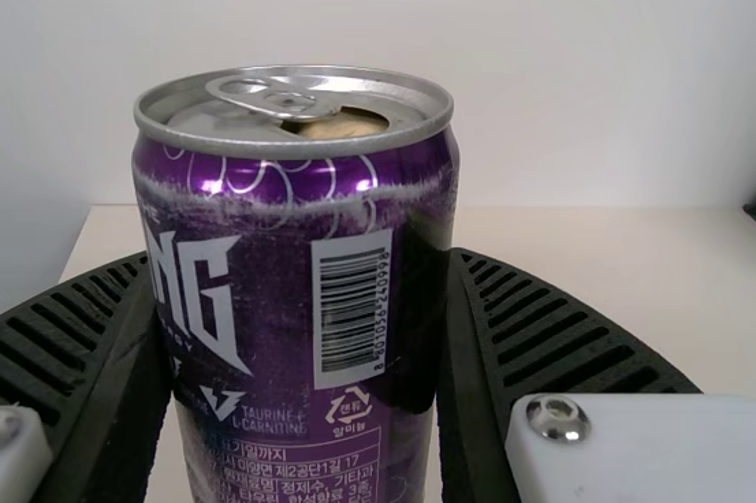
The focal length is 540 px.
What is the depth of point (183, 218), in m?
0.079
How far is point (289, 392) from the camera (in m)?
0.088
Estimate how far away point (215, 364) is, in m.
0.089
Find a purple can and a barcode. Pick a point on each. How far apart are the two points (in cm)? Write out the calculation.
Purple can: pixel (275, 219), depth: about 7.5 cm
Barcode: pixel (353, 308), depth: about 8.4 cm
Difference in the image plane: about 1.8 cm
Depth difference = 8.4 - 7.5 = 0.9 cm
Straight-line distance = sqrt(difference in the image plane^2 + depth difference^2) = sqrt(1.8^2 + 0.9^2) = 2.0 cm
